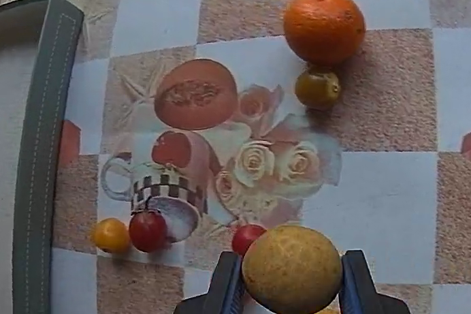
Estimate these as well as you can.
What width must the gripper clear to close on the tan round fruit at (293, 268), in inches? Answer in JSON.

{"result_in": 1.0}

